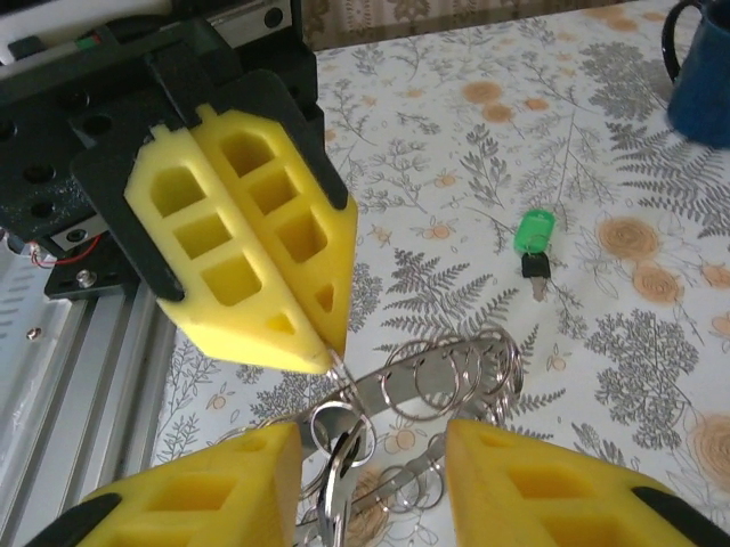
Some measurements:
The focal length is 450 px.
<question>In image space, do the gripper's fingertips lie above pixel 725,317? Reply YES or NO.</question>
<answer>NO</answer>
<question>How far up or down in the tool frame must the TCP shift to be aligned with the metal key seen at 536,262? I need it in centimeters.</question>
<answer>5 centimeters down</answer>
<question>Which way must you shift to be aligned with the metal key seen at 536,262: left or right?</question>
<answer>Right</answer>
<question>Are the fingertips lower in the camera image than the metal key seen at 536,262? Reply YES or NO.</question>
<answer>YES</answer>
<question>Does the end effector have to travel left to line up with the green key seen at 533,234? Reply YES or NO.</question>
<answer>NO</answer>
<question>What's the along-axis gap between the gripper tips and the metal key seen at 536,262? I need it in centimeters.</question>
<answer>Roughly 21 centimeters</answer>
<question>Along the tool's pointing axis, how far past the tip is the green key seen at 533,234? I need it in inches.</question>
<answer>Roughly 9 inches</answer>
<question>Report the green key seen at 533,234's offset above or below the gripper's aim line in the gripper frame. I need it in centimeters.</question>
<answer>4 centimeters down</answer>
